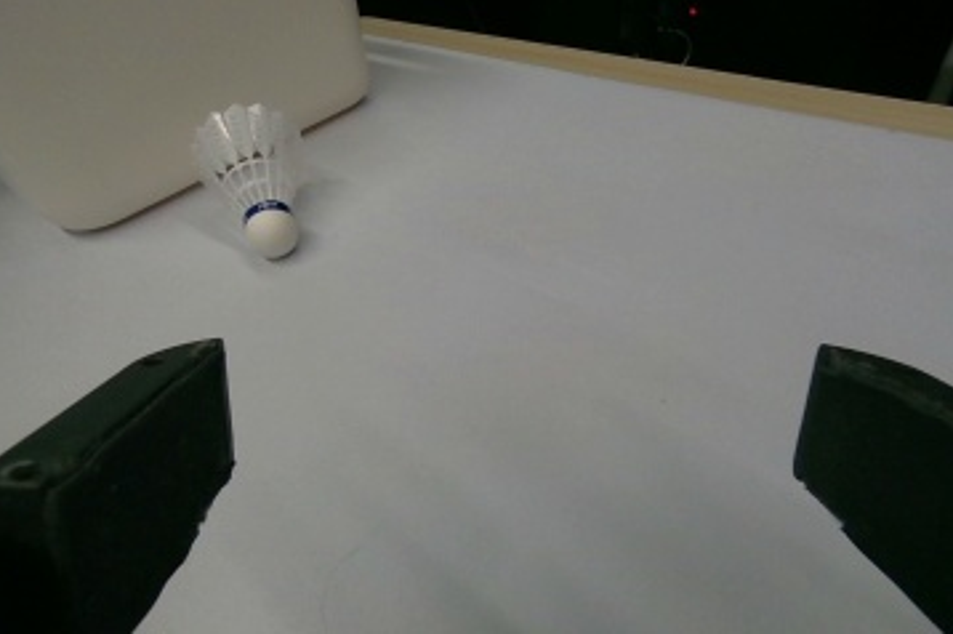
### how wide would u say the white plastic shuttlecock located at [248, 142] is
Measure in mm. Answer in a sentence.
The breadth of the white plastic shuttlecock located at [248, 142] is about 49 millimeters.

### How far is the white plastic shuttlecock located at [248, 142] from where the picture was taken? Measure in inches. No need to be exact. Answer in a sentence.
From where the picture was taken, the white plastic shuttlecock located at [248, 142] is about 12 inches away.

